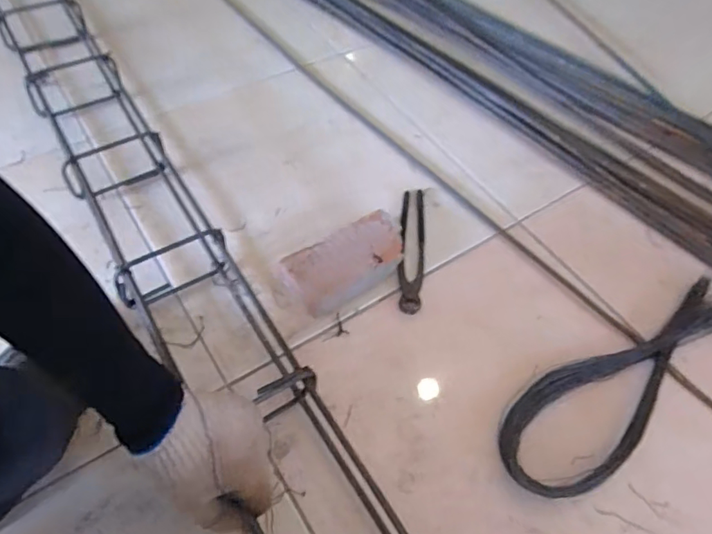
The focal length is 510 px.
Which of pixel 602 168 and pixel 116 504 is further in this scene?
pixel 602 168

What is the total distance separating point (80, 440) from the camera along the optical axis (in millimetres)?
557

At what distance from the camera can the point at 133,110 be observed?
816mm

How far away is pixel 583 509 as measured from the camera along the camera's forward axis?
0.573 m

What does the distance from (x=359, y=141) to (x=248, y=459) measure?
589 millimetres

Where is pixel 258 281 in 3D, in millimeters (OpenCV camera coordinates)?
(-136, 20, 703)

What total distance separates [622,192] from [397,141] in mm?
380

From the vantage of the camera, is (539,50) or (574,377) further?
(539,50)

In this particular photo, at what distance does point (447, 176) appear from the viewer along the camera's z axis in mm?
850

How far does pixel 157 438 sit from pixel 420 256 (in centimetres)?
46.6

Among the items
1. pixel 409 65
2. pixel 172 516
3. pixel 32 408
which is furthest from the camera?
pixel 409 65

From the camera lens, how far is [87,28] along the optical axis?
36.90 inches

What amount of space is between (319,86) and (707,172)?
69.3 centimetres

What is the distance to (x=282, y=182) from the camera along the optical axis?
82.4cm

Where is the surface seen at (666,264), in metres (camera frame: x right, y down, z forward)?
(0.464, -0.004, 0.783)

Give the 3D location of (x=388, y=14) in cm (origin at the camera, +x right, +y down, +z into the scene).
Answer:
(6.5, -50.5, 102.3)

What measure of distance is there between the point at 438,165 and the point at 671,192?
392mm

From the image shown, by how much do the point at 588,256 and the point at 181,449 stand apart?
0.642m

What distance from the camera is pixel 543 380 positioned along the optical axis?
25.47 inches

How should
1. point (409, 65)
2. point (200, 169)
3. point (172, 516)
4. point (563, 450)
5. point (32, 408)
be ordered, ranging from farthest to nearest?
point (409, 65), point (200, 169), point (563, 450), point (172, 516), point (32, 408)

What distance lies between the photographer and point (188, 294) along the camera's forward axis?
682 millimetres

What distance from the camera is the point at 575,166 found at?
0.882m

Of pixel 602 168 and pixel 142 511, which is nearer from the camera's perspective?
pixel 142 511
